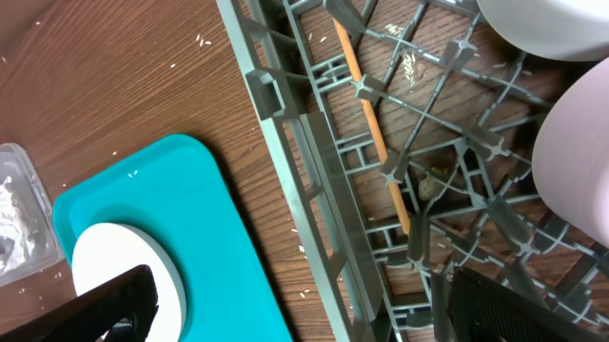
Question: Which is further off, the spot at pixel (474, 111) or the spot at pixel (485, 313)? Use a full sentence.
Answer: Of the spot at pixel (474, 111) and the spot at pixel (485, 313), the camera is farther from the spot at pixel (474, 111).

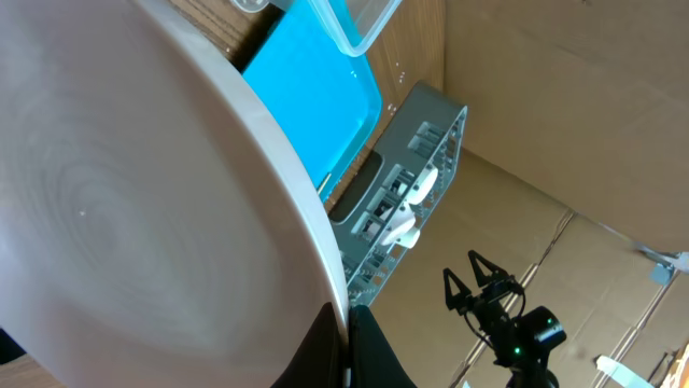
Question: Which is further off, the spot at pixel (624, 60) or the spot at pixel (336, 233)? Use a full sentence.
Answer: Of the spot at pixel (624, 60) and the spot at pixel (336, 233), the camera is farther from the spot at pixel (336, 233).

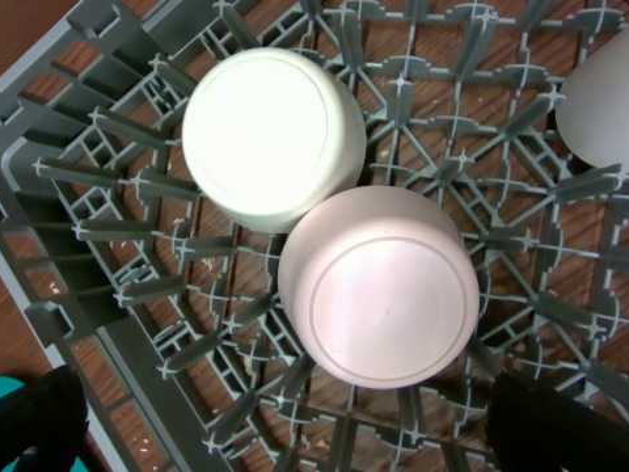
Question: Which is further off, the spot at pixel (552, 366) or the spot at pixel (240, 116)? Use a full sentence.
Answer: Of the spot at pixel (552, 366) and the spot at pixel (240, 116), the camera is farther from the spot at pixel (552, 366).

